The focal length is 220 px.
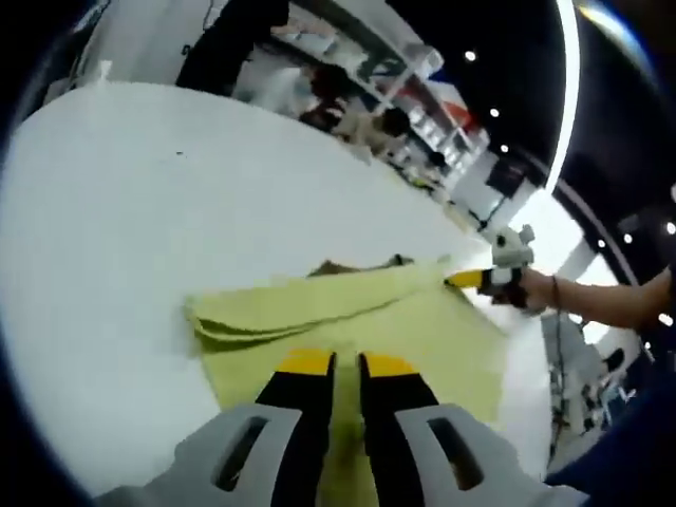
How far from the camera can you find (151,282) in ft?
0.257

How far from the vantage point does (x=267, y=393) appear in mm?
67

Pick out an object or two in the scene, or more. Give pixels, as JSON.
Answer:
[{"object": "yellow garment", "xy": [423, 327]}, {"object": "white table", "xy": [116, 222]}]

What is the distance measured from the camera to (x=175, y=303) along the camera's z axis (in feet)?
0.272

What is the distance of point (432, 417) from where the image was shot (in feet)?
0.183
